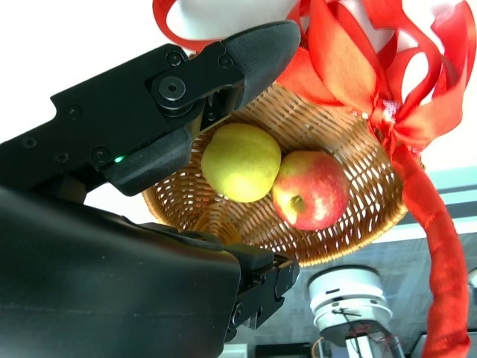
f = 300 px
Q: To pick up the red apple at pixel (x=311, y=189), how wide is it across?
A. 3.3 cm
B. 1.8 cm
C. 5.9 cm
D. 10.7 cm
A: C
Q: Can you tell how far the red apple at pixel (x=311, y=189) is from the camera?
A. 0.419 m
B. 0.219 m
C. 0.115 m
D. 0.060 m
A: B
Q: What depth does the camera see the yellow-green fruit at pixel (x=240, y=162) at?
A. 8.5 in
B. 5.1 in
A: A
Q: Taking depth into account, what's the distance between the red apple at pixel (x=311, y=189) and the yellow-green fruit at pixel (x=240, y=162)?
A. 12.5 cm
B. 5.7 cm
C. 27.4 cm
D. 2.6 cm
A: B
